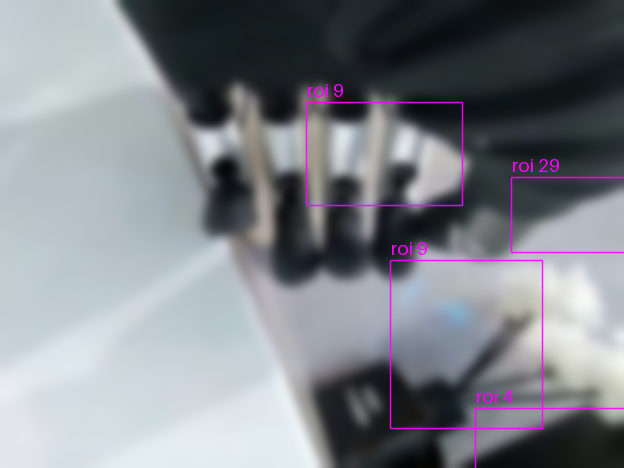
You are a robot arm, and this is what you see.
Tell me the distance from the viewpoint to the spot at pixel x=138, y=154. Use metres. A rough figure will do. 0.13 m.
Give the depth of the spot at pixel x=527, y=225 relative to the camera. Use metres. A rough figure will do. 0.09 m.
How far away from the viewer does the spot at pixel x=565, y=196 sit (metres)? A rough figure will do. 0.07 m.
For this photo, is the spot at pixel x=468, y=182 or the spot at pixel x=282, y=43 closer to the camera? The spot at pixel x=282, y=43.
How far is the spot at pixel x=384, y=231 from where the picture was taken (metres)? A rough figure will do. 0.13 m.
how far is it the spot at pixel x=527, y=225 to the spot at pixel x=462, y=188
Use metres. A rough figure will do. 0.02 m.
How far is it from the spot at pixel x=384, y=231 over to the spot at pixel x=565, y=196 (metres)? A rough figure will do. 0.06 m.
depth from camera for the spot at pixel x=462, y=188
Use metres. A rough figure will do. 0.10 m.
